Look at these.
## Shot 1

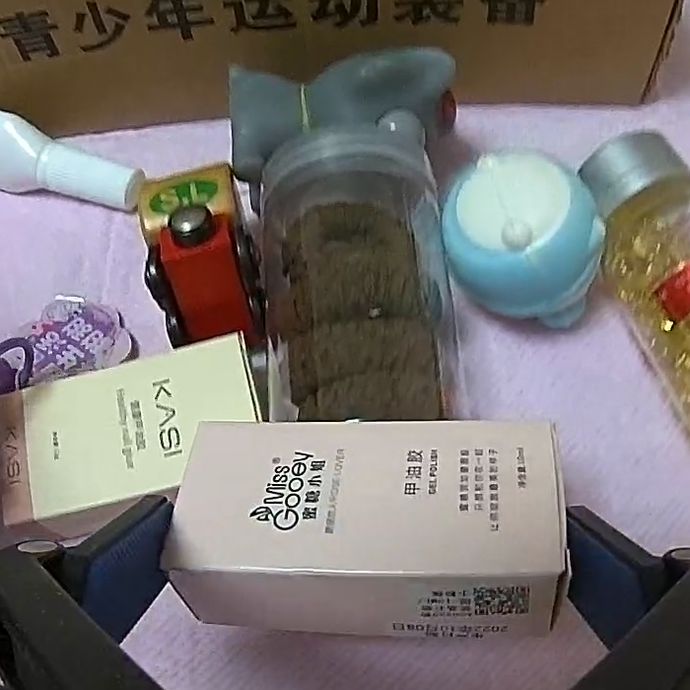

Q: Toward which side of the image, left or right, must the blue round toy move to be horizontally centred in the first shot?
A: Left
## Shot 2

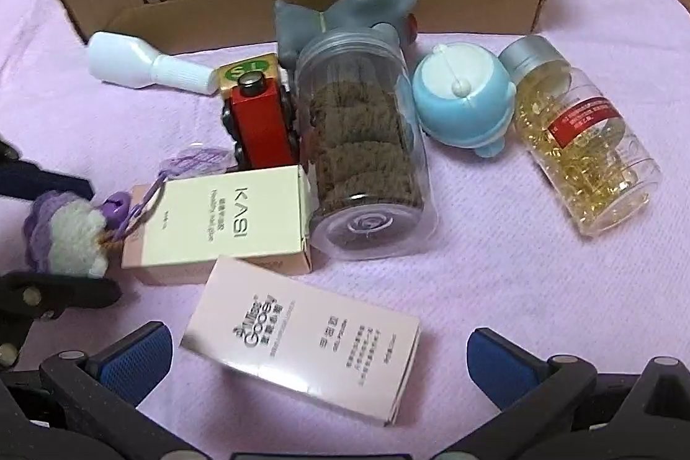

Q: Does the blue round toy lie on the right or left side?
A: Right
